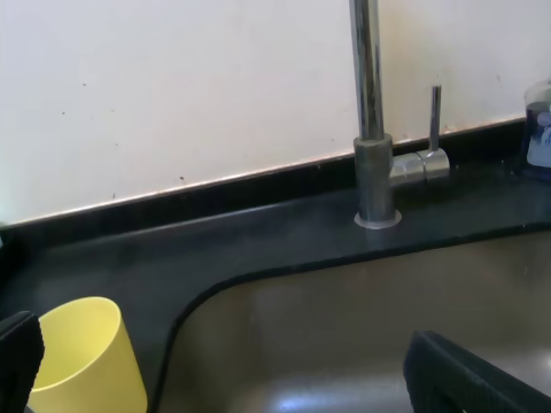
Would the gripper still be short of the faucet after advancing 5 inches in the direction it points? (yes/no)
Yes.

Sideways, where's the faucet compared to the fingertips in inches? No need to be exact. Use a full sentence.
I need to move sideways to line up with the faucet, and the move is 5 inches right.

